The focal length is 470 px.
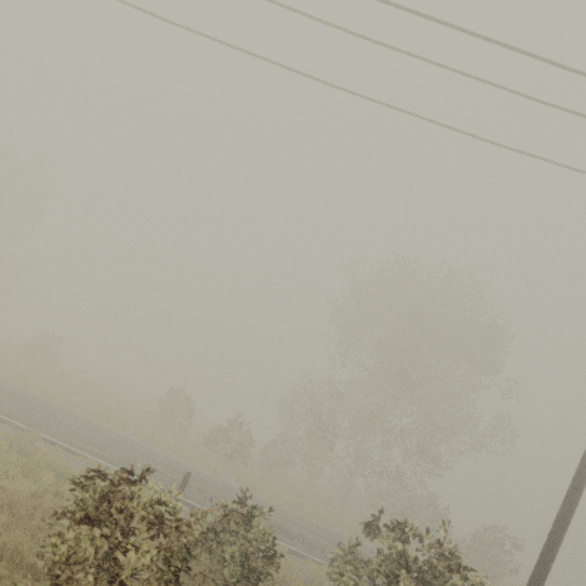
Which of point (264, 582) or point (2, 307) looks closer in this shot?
point (264, 582)

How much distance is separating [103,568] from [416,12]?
10.3 meters

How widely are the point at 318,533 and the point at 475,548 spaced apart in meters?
15.2

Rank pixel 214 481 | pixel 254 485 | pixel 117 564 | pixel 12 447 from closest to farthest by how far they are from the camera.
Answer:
pixel 117 564 < pixel 12 447 < pixel 214 481 < pixel 254 485

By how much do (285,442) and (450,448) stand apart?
471 inches

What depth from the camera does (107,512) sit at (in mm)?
5262

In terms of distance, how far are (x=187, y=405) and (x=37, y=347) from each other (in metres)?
12.0

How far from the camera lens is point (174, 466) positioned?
57.8 ft

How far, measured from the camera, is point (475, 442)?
113 ft

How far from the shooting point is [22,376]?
21.5 meters

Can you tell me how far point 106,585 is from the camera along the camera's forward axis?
21.2 ft

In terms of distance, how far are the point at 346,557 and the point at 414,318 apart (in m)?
24.1

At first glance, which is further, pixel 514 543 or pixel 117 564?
pixel 514 543

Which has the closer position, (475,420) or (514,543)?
(514,543)

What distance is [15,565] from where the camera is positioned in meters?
6.08

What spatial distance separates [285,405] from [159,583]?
30533 mm

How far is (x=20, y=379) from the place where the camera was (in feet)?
74.0

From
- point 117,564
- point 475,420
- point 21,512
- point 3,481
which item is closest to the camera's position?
point 117,564

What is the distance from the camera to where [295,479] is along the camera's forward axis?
109 feet

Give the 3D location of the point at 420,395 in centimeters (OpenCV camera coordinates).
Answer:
(802, 681, 3111)
